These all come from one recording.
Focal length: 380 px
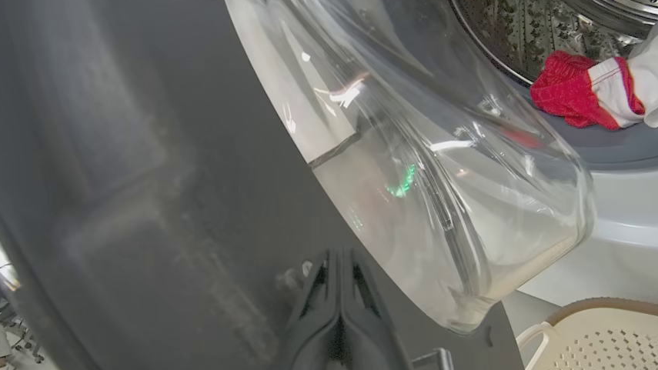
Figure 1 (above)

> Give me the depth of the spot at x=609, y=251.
38.3 centimetres
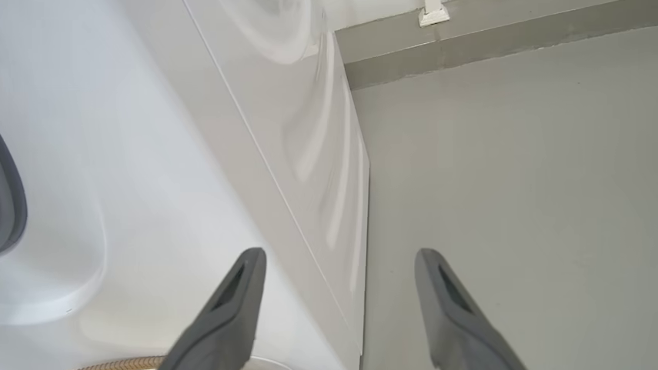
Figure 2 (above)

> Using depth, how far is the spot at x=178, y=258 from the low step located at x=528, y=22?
87.9 centimetres
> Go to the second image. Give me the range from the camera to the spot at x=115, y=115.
18.2 centimetres
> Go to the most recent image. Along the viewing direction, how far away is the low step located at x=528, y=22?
82.1 centimetres
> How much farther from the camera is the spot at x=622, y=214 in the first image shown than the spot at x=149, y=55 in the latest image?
19.3 centimetres
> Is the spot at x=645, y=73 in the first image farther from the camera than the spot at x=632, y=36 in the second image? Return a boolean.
false
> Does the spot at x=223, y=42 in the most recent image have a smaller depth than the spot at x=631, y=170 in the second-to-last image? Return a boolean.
true
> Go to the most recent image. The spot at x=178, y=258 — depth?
26.0 centimetres
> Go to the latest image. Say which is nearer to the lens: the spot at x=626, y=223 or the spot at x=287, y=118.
the spot at x=287, y=118
